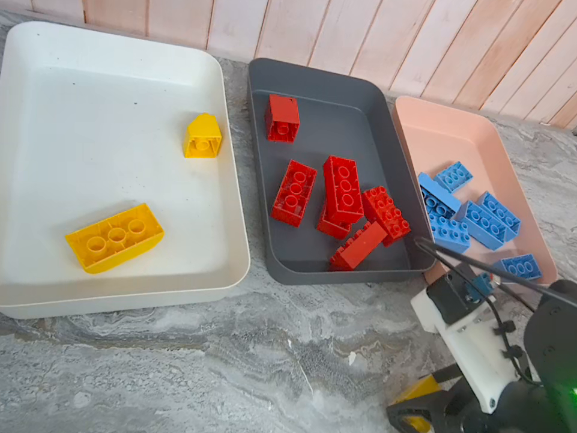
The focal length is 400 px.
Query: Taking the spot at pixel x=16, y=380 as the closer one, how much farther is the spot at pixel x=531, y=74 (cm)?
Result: around 36.0 cm
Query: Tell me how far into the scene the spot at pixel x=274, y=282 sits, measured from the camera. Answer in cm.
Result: around 39.9 cm
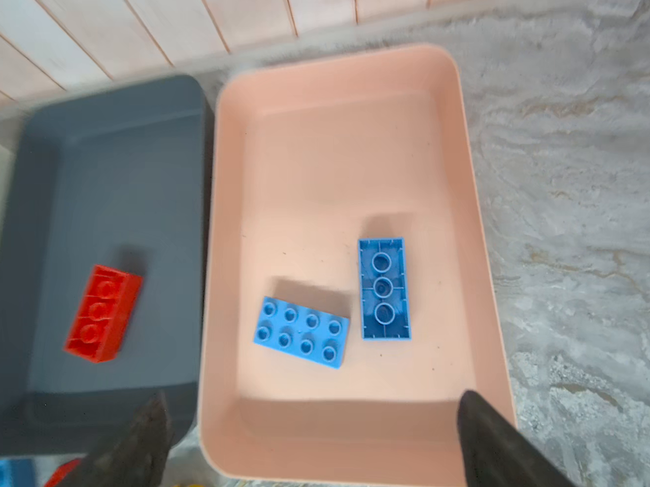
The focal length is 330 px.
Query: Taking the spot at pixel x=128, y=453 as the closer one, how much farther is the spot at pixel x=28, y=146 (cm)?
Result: around 21.6 cm
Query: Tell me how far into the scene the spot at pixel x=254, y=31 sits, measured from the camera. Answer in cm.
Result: around 33.0 cm
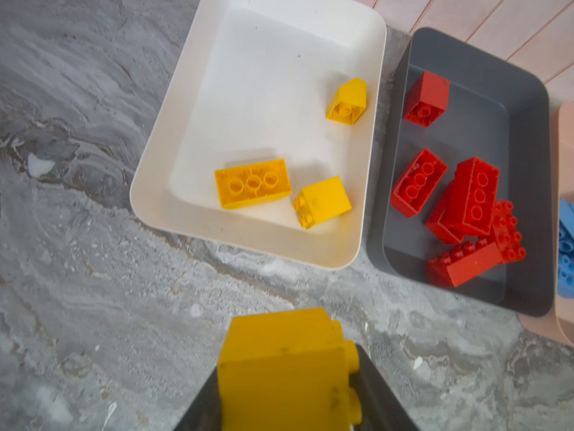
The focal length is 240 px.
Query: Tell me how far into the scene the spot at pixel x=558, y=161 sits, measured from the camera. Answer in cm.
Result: around 26.6 cm
